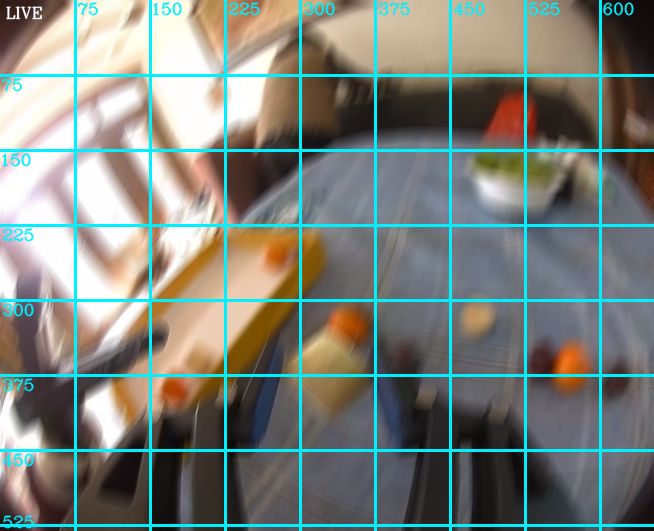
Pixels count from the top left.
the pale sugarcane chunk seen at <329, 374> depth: 0.115 m
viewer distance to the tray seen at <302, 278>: 0.291 m
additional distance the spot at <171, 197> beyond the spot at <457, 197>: 2.404 m
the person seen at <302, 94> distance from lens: 0.852 m
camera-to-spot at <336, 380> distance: 0.114 m
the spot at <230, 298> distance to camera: 0.343 m
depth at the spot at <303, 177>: 0.599 m
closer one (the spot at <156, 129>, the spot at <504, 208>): the spot at <504, 208>
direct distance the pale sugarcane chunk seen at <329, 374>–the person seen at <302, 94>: 1.127 m
